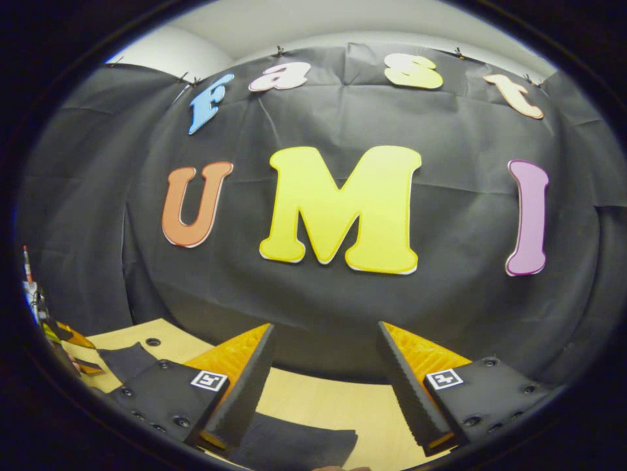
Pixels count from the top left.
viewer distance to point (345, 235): 44 cm
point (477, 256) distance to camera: 33 cm
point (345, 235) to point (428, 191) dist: 21 cm
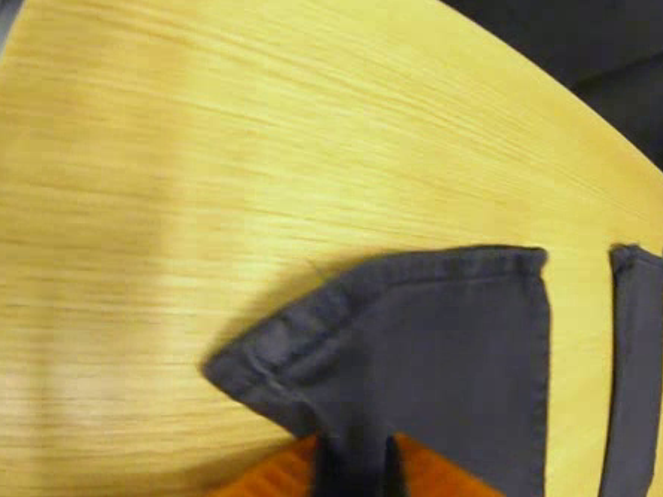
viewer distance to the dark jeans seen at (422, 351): 16 cm
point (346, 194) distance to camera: 16 cm
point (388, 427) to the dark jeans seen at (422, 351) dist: 3 cm
